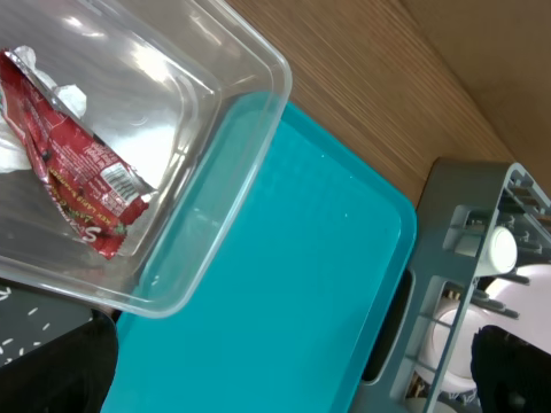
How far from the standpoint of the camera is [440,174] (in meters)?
0.499

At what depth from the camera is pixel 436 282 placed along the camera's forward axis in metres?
0.446

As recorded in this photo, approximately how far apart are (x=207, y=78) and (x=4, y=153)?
0.156 m

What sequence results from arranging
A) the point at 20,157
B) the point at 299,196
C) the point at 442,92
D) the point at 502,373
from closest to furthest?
the point at 502,373 < the point at 20,157 < the point at 299,196 < the point at 442,92

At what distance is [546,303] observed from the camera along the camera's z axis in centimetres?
52.5

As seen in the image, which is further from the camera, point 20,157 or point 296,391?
point 296,391

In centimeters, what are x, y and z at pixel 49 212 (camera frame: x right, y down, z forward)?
(-16.1, 0.5, 27.5)

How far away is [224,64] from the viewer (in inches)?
11.47

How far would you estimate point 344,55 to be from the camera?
411 millimetres

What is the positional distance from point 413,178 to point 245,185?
0.327 metres

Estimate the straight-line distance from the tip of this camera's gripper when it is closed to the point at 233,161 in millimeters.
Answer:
188

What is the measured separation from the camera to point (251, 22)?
1.147 feet

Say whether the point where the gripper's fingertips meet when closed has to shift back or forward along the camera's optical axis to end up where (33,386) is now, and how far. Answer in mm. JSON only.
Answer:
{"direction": "back", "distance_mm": 26}

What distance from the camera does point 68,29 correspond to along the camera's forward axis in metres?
0.271

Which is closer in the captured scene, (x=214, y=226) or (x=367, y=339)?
(x=214, y=226)

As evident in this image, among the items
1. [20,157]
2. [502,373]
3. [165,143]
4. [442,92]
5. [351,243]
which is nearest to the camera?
[502,373]

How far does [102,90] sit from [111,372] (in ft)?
0.806

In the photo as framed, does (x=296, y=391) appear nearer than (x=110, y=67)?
No

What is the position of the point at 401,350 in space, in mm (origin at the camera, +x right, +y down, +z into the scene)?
(154, 176, 445)

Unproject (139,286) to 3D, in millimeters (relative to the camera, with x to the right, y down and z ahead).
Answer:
(-109, 64, 305)

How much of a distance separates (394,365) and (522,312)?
249mm

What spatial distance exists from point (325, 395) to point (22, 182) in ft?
1.251

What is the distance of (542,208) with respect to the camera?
517mm

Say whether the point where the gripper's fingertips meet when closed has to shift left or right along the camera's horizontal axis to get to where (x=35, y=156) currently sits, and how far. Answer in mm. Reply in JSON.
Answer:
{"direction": "left", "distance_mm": 149}

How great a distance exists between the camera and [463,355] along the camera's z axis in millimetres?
436

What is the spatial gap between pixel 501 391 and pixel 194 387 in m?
0.323

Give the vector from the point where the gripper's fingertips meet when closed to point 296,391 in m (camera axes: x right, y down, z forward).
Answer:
(0.020, 0.175, 0.322)
